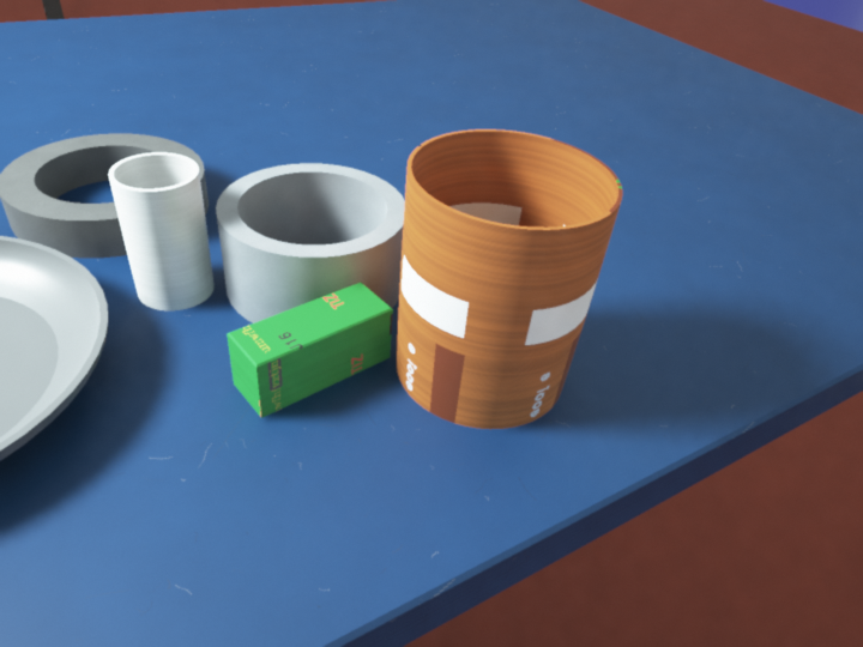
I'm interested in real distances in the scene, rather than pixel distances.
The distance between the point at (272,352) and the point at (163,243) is 88 millimetres.
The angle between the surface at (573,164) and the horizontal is 90°.
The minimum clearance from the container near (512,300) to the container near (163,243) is 105 millimetres.
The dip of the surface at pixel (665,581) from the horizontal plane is 0°.
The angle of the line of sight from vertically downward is 51°.
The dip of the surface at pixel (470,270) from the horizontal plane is 90°.
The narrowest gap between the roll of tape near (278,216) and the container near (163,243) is 6 millimetres.
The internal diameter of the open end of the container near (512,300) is 82 millimetres.
